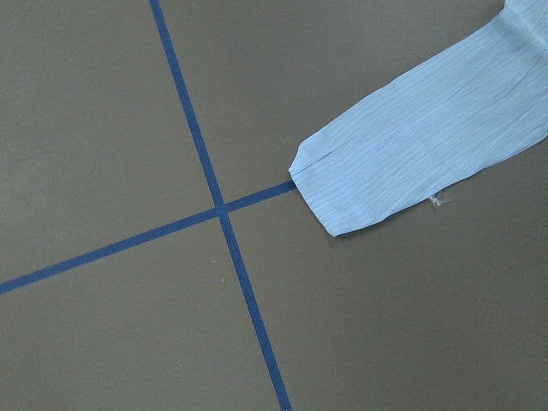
If I'm looking through this camera, how far away is the point at column 393, row 151? -> Looks like 413 mm.
If I'm looking through this camera, how far away is the point at column 199, row 241? -> Looks like 408 mm.
If I'm looking through this camera, how far away is the point at column 100, row 207? -> Looks like 416 mm.
